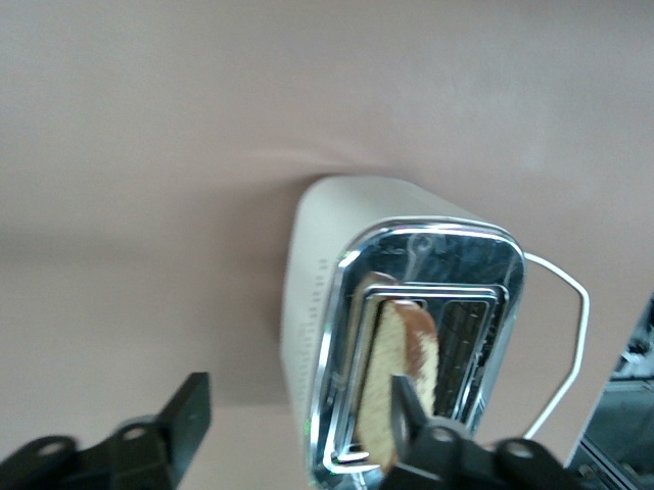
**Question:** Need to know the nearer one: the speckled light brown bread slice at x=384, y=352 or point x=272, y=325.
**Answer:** speckled light brown bread slice at x=384, y=352

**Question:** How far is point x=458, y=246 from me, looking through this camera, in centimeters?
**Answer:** 26.5

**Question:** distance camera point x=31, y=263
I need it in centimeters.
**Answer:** 37.3

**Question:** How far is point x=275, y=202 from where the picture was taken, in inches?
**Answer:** 16.1

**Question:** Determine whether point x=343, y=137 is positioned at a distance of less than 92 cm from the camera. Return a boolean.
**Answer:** true

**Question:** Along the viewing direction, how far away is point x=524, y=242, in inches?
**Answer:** 19.8

